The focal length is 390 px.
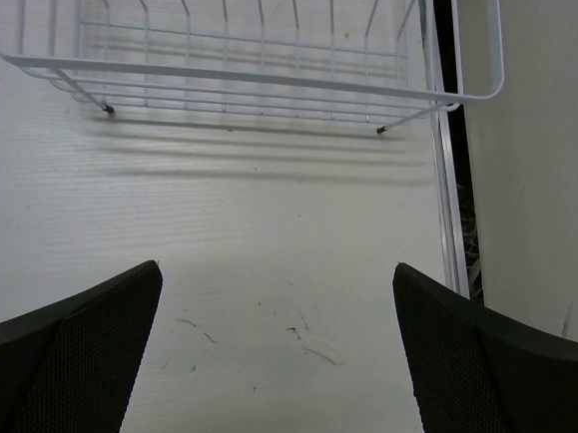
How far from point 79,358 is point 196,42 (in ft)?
1.01

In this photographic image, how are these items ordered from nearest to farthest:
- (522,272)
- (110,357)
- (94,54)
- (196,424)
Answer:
(110,357) < (196,424) < (94,54) < (522,272)

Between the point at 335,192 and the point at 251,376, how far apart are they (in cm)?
17.1

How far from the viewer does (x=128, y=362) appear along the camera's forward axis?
0.12 m

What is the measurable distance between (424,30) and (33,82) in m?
0.35

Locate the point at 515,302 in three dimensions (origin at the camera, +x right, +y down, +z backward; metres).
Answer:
(0.209, 0.079, -0.352)

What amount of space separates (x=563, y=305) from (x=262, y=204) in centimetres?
25.7

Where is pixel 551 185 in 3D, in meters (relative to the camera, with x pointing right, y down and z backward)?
(0.214, -0.026, -0.314)

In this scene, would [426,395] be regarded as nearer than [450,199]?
Yes

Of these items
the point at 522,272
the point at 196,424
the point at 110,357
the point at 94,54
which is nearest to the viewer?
the point at 110,357

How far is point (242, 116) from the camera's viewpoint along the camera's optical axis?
339mm

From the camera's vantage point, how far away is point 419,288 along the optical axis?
0.12 meters

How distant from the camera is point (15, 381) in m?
0.07

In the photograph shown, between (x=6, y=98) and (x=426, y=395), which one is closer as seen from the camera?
(x=426, y=395)

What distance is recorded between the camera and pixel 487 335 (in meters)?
0.08

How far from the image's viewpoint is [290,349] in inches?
12.69

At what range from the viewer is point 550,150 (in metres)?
0.31

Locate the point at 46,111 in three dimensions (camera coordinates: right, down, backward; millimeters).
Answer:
(-190, -83, -308)

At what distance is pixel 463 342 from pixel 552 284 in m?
0.29

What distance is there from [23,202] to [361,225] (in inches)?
10.71

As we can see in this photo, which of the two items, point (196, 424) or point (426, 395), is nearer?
point (426, 395)

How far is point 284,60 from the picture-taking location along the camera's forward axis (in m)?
0.35

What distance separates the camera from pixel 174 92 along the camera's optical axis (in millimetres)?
329
